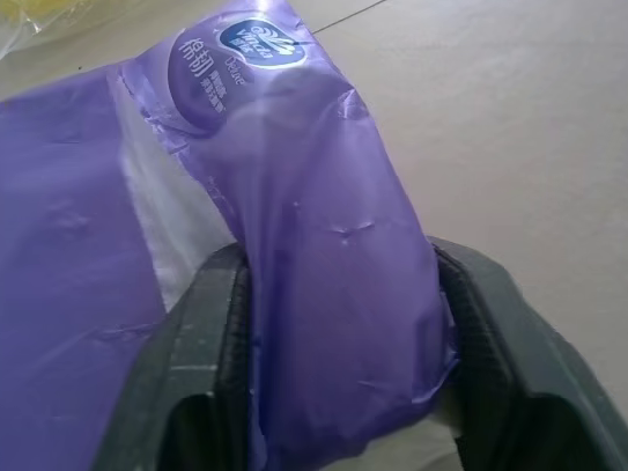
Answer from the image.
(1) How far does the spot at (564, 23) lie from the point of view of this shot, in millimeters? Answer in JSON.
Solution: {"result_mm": 184}
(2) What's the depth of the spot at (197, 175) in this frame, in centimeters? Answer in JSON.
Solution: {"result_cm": 10.1}
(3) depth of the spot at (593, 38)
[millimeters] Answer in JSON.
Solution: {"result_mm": 175}
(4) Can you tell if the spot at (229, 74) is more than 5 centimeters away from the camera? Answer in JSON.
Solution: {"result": true}
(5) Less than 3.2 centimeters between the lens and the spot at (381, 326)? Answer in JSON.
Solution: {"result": false}
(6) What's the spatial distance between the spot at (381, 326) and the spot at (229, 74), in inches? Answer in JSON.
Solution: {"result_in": 2.7}
